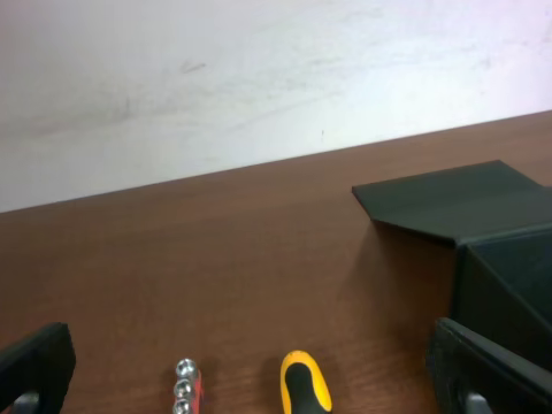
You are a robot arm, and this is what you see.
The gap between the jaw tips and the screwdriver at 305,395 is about 16 cm.
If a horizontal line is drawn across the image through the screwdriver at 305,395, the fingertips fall above it.
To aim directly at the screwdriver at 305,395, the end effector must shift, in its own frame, down.
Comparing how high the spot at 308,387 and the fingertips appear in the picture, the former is lower.
